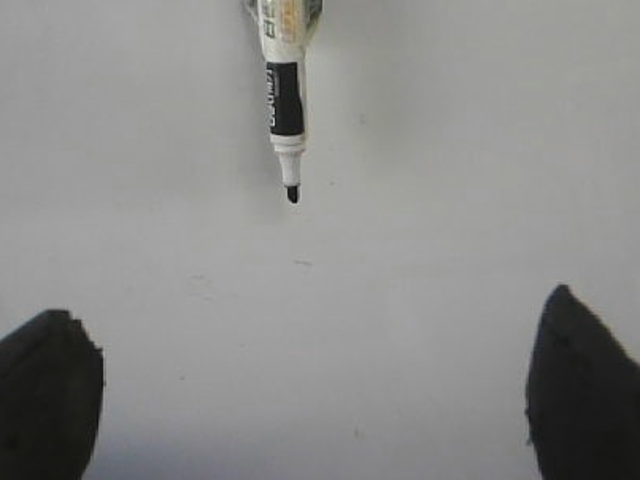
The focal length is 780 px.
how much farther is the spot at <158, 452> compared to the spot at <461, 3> 9.5 cm
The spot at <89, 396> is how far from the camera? 11.3 cm
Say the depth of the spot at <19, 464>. 9.4 cm
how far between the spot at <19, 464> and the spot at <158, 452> 31.3 cm
